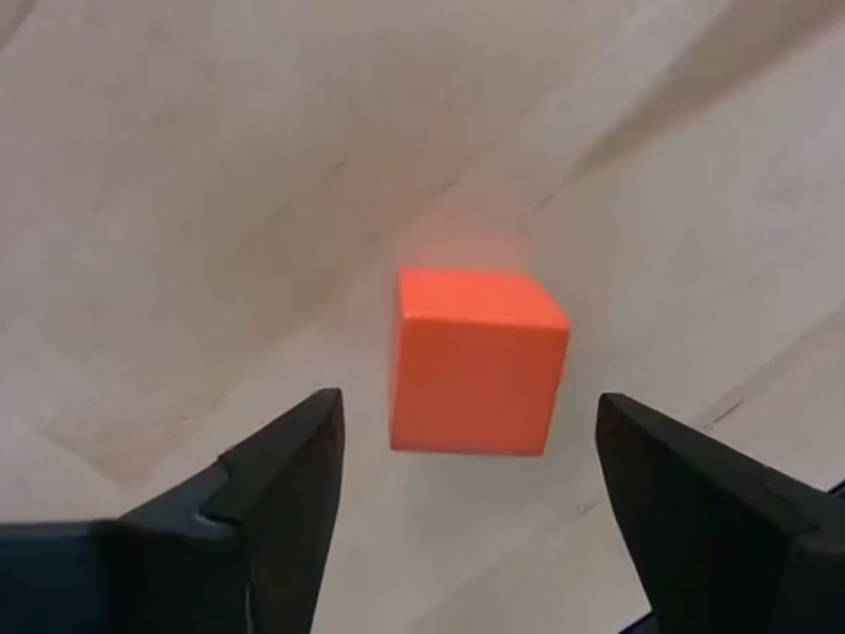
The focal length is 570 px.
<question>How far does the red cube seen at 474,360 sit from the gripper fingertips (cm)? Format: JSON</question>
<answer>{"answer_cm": 1.6}</answer>
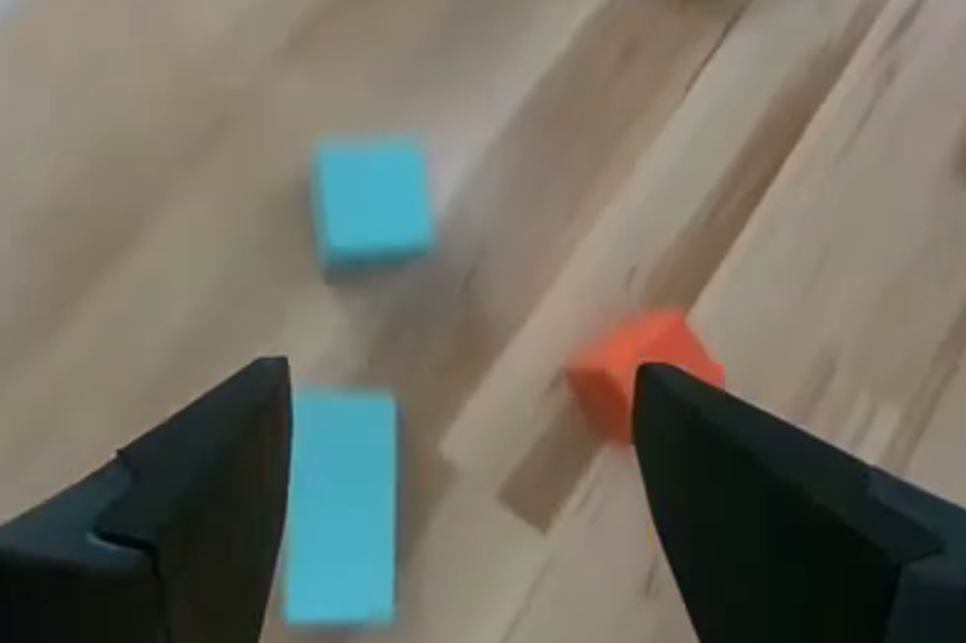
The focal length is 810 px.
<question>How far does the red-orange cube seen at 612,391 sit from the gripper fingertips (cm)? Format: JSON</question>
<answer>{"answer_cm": 12.7}</answer>
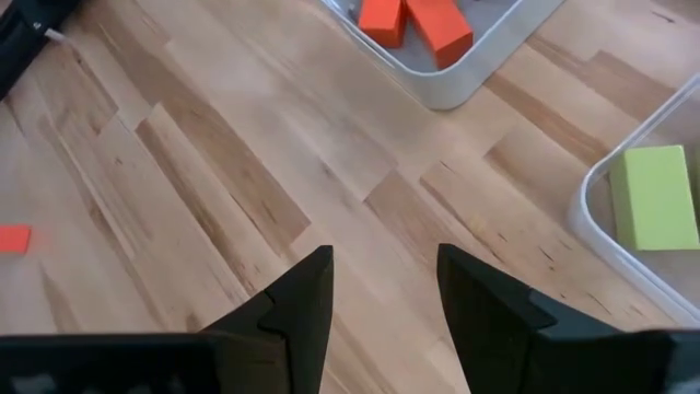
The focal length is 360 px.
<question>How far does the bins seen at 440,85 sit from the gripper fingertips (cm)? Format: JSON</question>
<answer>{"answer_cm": 16.2}</answer>
